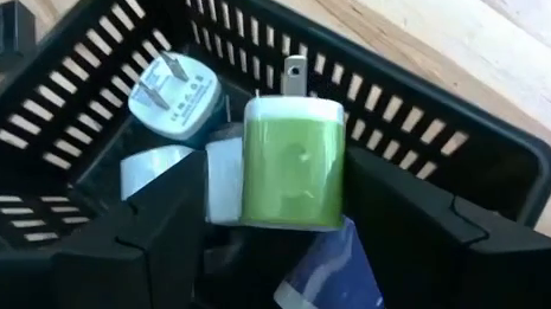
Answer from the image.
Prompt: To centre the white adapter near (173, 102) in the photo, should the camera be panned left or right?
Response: left

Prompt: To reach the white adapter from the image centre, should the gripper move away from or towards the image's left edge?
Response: towards

